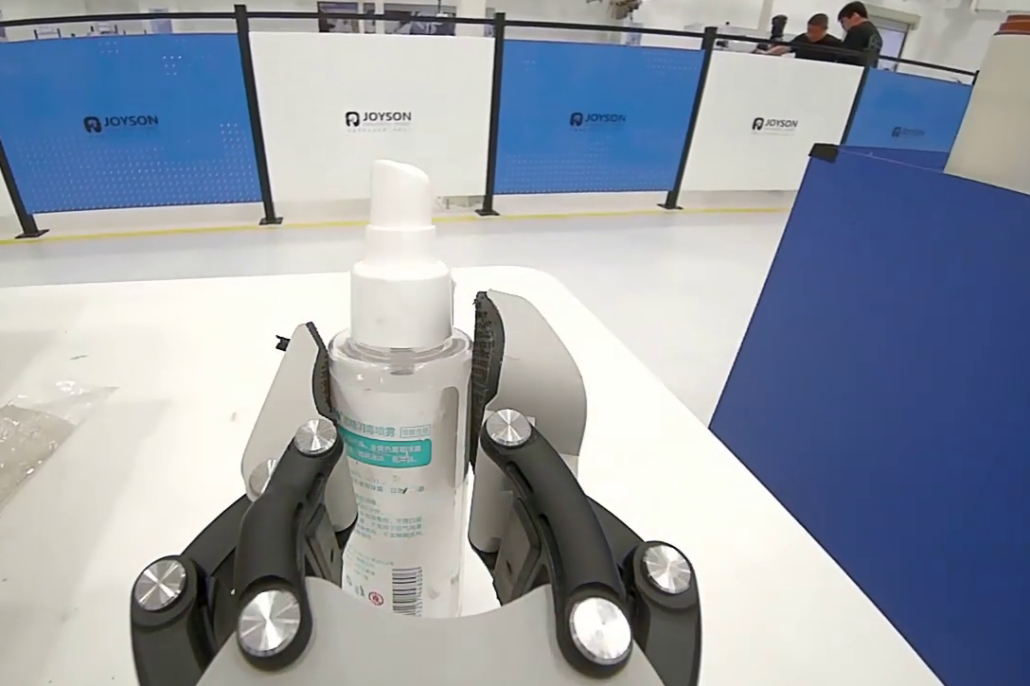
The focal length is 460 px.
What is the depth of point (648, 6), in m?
4.53
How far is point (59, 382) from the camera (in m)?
0.31
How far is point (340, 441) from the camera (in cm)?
9.0
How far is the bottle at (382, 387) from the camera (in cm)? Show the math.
Actual size ≈ 3.2 cm
Endpoints: (332, 385), (468, 391)
Size in the image = √((468 − 332)² + (391 − 385)²) = 136 px
Depth = focal length × actual size / size in the image = 460 × 3.2 / 136 = 10.8 cm
